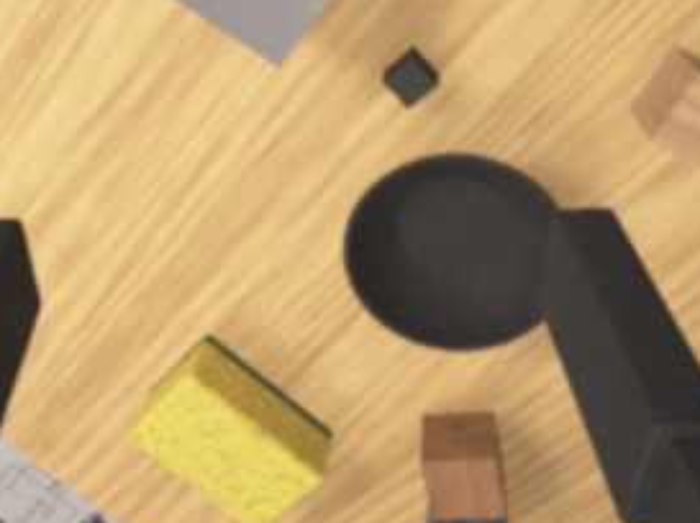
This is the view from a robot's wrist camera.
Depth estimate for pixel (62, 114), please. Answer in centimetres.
It's roughly 40.0cm from the lens.
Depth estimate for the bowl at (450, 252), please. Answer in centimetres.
It's roughly 41.1cm from the lens.
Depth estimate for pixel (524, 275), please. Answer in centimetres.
It's roughly 40.3cm from the lens.
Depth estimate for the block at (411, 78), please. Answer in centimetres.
It's roughly 35.3cm from the lens.
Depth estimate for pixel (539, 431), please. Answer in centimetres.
It's roughly 46.4cm from the lens.
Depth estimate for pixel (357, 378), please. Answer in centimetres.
It's roughly 46.1cm from the lens.
